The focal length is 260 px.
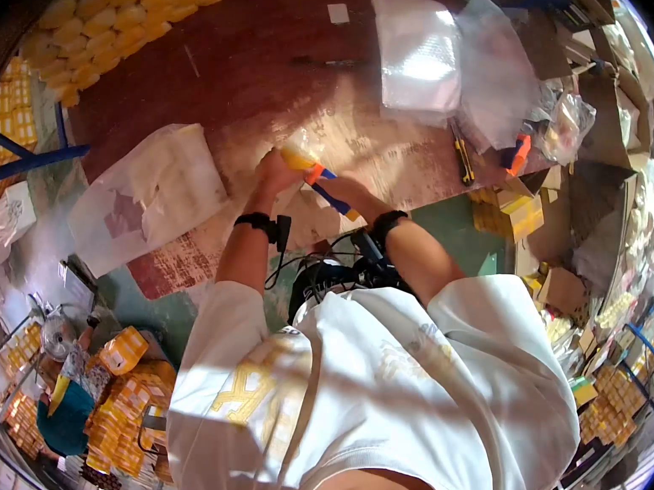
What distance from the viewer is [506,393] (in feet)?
0.561

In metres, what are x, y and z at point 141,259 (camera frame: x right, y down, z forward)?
(-0.640, 0.045, 0.737)

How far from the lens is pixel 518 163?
62.0 centimetres

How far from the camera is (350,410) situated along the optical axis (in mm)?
196

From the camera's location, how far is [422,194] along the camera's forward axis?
27.78 inches

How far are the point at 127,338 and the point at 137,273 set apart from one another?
1021 millimetres

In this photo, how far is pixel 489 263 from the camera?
1538 mm

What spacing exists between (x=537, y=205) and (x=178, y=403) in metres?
1.511

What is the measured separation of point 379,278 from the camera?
505 millimetres

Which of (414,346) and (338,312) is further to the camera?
(338,312)

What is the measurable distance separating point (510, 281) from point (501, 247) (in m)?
1.472

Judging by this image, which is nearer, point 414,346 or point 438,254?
point 414,346

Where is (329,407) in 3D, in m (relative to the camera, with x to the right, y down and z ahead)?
(0.003, 0.146, 0.203)

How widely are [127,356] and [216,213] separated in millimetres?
1522

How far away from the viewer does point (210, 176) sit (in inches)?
23.45

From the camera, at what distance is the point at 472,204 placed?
1.329 m

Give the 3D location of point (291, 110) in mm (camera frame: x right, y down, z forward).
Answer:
(-90, -351, 610)

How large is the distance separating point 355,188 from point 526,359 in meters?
0.423

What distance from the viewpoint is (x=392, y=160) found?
0.672 m

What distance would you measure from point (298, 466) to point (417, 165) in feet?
2.355
